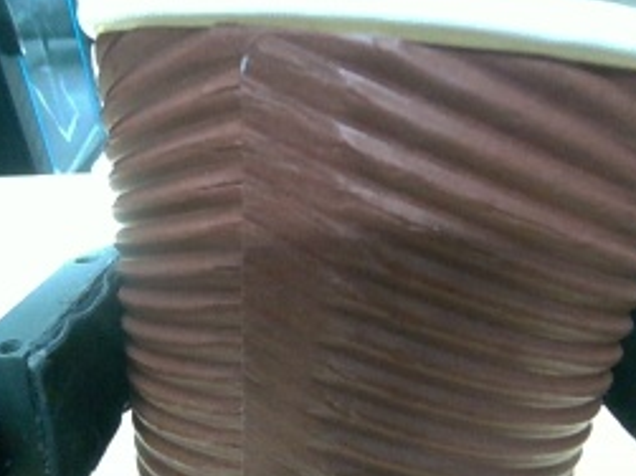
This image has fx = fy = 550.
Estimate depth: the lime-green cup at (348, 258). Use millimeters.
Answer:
No lime-green cup in view, so I can't say.
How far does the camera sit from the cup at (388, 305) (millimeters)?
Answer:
60 mm
